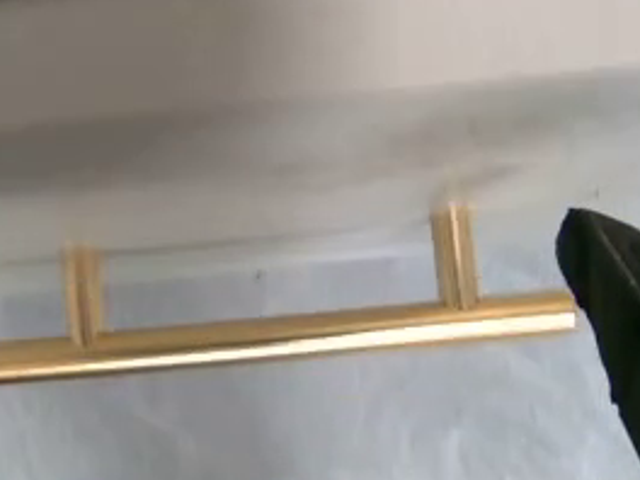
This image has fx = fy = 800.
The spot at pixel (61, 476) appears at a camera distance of 63.7 cm.
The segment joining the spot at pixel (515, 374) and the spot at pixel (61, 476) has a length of 38.6 cm.
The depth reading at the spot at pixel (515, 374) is 67.8 cm.
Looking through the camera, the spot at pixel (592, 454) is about 67.6 cm away.
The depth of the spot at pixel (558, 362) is 68.1 cm.
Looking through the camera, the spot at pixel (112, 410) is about 64.4 cm away.
